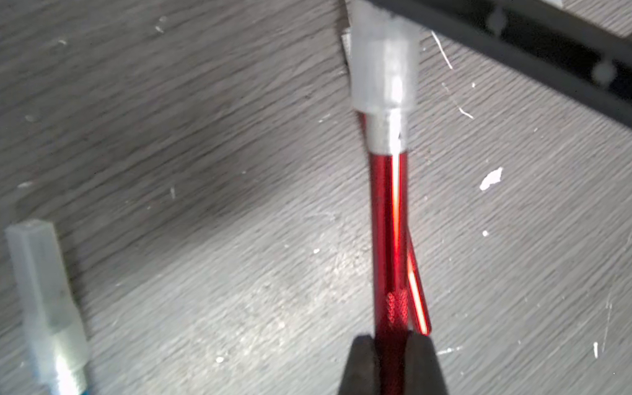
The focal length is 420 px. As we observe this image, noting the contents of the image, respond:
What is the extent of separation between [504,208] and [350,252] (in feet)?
0.234

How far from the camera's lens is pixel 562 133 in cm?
17.4

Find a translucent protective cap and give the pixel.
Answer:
[384, 64]

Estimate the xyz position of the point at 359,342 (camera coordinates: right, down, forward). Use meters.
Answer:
(0.010, 0.028, 0.094)

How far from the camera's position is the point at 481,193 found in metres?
0.169

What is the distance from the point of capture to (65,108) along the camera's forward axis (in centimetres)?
12.6

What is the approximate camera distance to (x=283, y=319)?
158mm

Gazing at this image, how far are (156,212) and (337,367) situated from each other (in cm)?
8.5

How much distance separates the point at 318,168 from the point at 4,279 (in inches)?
3.59

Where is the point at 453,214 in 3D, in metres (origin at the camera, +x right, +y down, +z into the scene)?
(0.057, 0.006, 0.168)

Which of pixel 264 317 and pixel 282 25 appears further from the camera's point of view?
pixel 264 317

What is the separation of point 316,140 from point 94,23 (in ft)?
0.236

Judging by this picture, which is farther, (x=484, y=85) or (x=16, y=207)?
(x=484, y=85)

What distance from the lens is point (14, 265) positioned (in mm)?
129

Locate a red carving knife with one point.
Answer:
[389,232]

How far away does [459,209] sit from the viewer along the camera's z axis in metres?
0.168

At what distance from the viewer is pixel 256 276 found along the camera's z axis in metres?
0.152

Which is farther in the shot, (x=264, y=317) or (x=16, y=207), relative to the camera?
(x=264, y=317)

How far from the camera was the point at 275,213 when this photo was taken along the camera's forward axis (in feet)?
0.486
